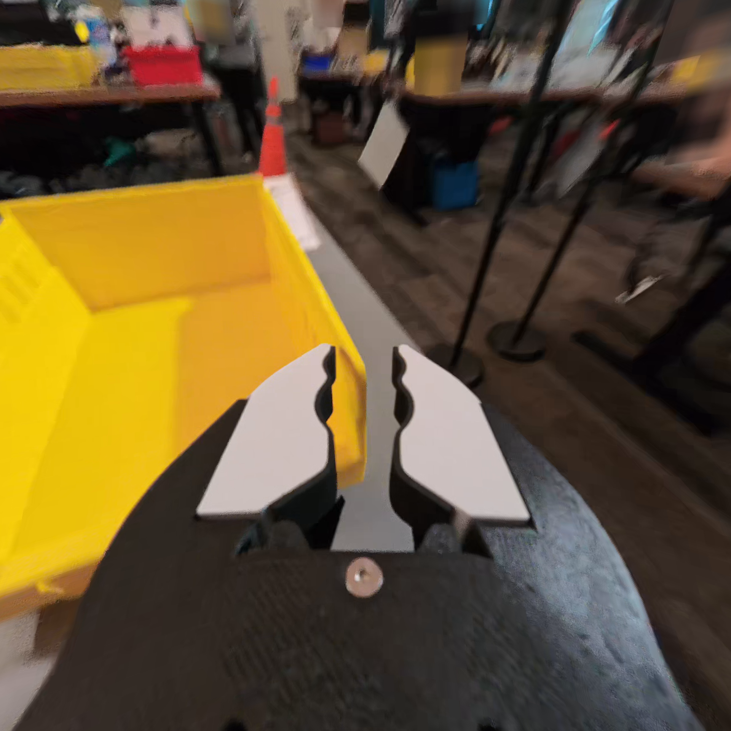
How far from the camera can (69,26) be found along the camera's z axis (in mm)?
1633

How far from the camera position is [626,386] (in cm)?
121.7

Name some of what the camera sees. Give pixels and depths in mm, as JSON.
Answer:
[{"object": "bin", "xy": [139, 316], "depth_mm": 315}, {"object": "orange cone", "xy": [273, 134], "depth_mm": 2493}]

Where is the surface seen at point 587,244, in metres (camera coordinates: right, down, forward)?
(1.484, -0.811, 2.052)

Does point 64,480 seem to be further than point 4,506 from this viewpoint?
Yes

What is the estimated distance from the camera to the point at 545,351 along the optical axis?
133.7 centimetres

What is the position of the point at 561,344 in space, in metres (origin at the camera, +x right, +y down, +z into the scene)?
(0.884, -0.095, 1.385)

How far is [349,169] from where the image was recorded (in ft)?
10.348

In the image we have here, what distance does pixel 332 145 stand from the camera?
12.487 ft

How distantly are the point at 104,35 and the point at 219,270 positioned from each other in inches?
79.02

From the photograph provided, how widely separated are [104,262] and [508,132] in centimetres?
562.3

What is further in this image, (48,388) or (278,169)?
(278,169)

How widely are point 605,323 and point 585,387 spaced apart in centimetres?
49.9

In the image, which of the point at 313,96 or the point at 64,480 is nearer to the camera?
the point at 64,480

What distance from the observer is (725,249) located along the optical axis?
1.707m

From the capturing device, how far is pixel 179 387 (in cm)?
25.3

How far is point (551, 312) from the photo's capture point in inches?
60.67

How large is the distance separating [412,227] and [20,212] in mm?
2220
